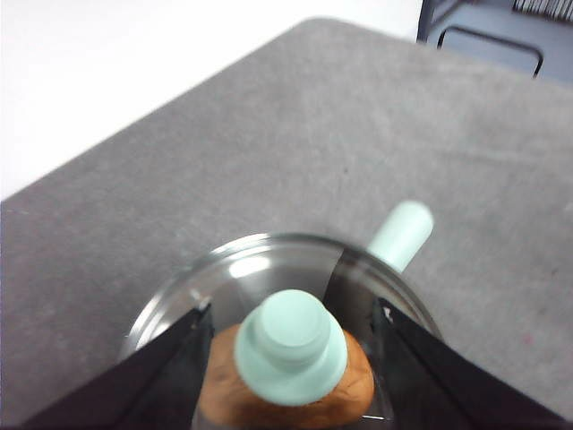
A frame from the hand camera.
The fingertips would draw level with the knob at (292, 345) after a forward move of 1.2 in.
The up/down move of the end effector in its own frame that lines it up with the knob at (292, 345) is 1.4 in down.
For the arm to point straight at the potato at (353, 388), its up/down shift in the gripper's own frame is 2.9 in down.
